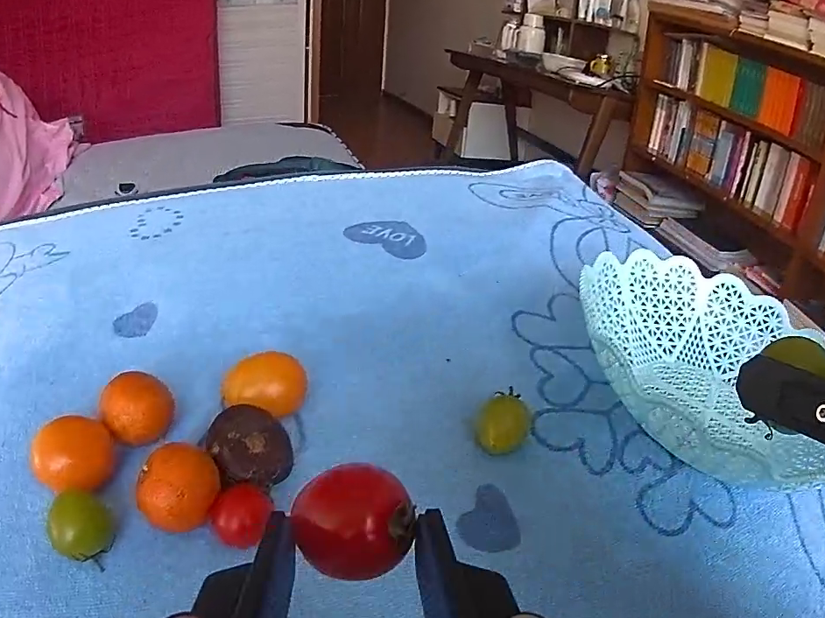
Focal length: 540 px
Input: A person facing toward the camera: which side of the small red tomato at (352, 520) is the green tomato at (503, 421) on for them, right or left?
Output: Left
Input: If the arm must stay on the far side of the green tomato at (503, 421) from the small red tomato at (352, 520), which side of the green tomato at (503, 421) should it be on, right or left?
Output: Right
Input: Treated as a south-up map, would the green tomato at (503, 421) lie to the south of the small red tomato at (352, 520)?
Output: Yes
Input: If arms enter from the left and right edges of the photo and the nearer arm always does the grasp, should the right arm take the dark brown fruit at (250, 448)?
Output: No
